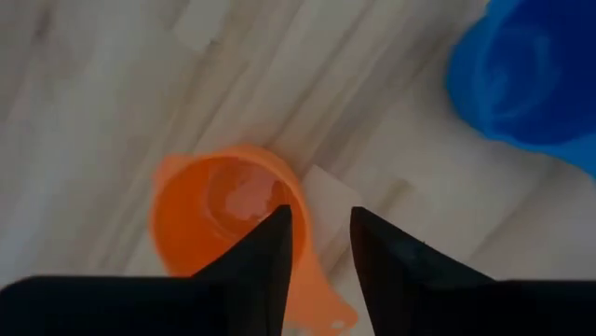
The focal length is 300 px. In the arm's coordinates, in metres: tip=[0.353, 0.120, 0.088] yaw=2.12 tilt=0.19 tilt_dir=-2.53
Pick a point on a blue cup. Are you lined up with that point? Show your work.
Blue cup: pixel (522, 74)
Spot straight below the gripper: (317, 175)
Offset right in the picture ≈ 0.130 m
Offset up in the picture ≈ 0.066 m
Picture right, in the arm's axes = (cos(yaw), sin(yaw)) = (cos(2.12), sin(2.12)) = (-0.522, 0.853)
Picture up, in the arm's axes = (-sin(yaw), cos(yaw)) = (-0.853, -0.522)
Move = offset right × picture right + offset up × picture up = 0.130 × (-0.522, 0.853) + 0.066 × (-0.853, -0.522) = (-0.124, 0.076) m
New position = tip + move = (0.353, 0.120) + (-0.124, 0.076) = (0.229, 0.196) m
Length of the move = √((-0.124)² + 0.076²) = 0.145 m
Lined up (within 0.02 m)? 0.145 ≥ 0.02, so no
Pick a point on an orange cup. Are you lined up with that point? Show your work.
Orange cup: pixel (222, 188)
Spot straight below the gripper: (317, 175)
Offset right in the picture ≈ -0.064 m
Offset up in the picture ≈ -0.007 m
Picture right, in the arm's axes = (cos(yaw), sin(yaw)) = (cos(2.12), sin(2.12)) = (-0.522, 0.853)
Picture up, in the arm's axes = (-sin(yaw), cos(yaw)) = (-0.853, -0.522)
Move = offset right × picture right + offset up × picture up = -0.064 × (-0.522, 0.853) + (-0.007) × (-0.853, -0.522) = (0.039, -0.051) m
New position = tip + move = (0.353, 0.120) + (0.039, -0.051) = (0.392, 0.069) m
Length of the move = √(0.039² + (-0.051)²) = 0.064 m
Lined up (within 0.02 m)? 0.064 ≥ 0.02, so no
